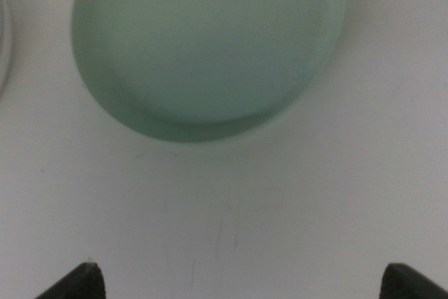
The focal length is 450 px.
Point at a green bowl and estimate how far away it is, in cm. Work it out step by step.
Pixel: (195, 66)
Opposite edges: (79, 71), (317, 71)
Span in the image = 317 - 79 = 238 px
True span ~ 15.9 cm
Distance from the camera = focal length * true span / span in the image = 450 * 15.9 / 238 = 30.1 cm
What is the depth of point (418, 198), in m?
0.257
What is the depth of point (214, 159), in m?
0.289
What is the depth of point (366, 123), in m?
0.271
